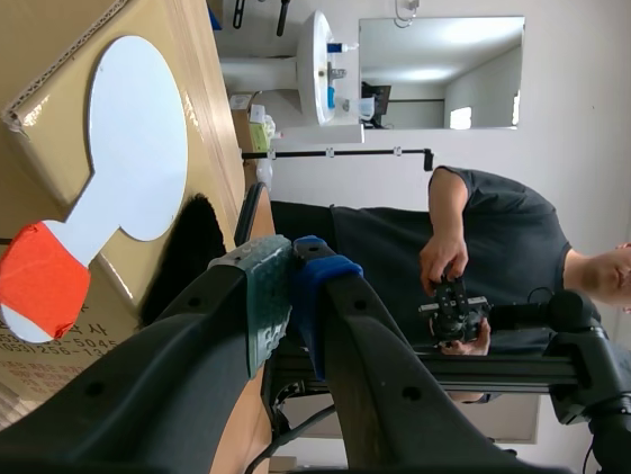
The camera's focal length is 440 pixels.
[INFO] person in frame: yes
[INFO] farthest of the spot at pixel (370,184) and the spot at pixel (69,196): the spot at pixel (370,184)
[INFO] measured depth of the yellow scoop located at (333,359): no yellow scoop in view
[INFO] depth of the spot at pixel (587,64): 8 ft
